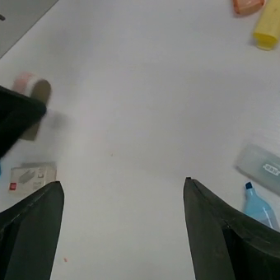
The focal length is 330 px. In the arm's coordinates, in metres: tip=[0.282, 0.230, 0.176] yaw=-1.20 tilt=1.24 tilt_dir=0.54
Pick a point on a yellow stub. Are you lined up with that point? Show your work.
Yellow stub: pixel (274, 21)
Where the gripper would land if lowered straight down: (206, 218)
Offset right in the image ~ 0.078 m
Offset up in the image ~ 0.157 m
Image right, in the arm's axes = (cos(yaw), sin(yaw)) = (cos(-1.20), sin(-1.20)) = (0.362, -0.932)
Image up, in the arm's axes = (-sin(yaw), cos(yaw)) = (0.932, 0.362)
Move = offset right * image right + offset up * image up = 0.078 * (0.362, -0.932) + 0.157 * (0.932, 0.362) = (0.175, -0.016) m
Target = tip + move = (0.282, 0.230) + (0.175, -0.016) = (0.457, 0.214) m
Distance to move = sqrt(0.175**2 + (-0.016)**2) = 0.176 m
Lined up (within 0.02 m)? 0.176 >= 0.02, so no
